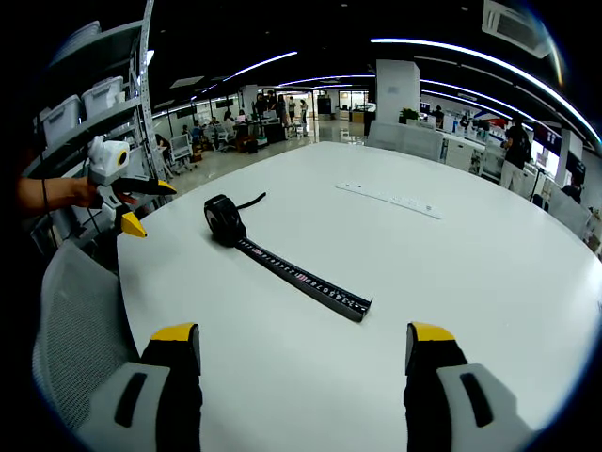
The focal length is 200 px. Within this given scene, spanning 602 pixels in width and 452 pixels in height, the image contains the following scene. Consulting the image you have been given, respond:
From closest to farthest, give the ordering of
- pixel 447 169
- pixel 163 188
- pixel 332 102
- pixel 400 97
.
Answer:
pixel 163 188 → pixel 447 169 → pixel 400 97 → pixel 332 102

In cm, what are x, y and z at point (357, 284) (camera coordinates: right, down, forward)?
(7.6, 7.4, 26.8)

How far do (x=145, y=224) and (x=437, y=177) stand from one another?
1.023 metres

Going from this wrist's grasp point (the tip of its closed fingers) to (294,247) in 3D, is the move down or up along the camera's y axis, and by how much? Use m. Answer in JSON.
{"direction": "up", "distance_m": 0.036}

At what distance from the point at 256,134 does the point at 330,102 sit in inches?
105.53

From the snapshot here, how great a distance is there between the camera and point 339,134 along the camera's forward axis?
4937 mm

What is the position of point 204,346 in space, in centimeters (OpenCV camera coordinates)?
(-12.4, 14.1, 19.6)

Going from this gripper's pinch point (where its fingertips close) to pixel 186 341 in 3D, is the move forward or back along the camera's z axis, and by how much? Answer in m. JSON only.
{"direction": "back", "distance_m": 0.047}

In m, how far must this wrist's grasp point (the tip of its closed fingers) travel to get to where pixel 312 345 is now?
0.100

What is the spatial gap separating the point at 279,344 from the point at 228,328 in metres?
0.071

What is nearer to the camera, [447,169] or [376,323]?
[376,323]

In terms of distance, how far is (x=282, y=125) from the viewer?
487.5cm

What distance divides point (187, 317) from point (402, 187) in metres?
0.598

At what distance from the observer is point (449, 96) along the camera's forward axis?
3.647 m

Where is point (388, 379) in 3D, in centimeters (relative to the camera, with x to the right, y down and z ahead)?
(9.0, 15.5, 15.5)

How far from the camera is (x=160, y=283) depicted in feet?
0.915

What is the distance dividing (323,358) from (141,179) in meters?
0.417

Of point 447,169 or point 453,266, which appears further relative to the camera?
point 447,169

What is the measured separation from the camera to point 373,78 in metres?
4.439

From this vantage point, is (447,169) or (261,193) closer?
(261,193)

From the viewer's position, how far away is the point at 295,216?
427 mm

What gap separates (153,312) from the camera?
0.230 meters

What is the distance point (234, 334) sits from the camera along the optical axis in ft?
0.697

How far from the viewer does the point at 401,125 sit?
903 mm

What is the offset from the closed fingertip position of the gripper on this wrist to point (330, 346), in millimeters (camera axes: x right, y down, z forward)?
(26, 66, 72)

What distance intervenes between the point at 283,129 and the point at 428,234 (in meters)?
5.422

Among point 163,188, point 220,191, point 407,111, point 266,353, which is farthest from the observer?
point 407,111
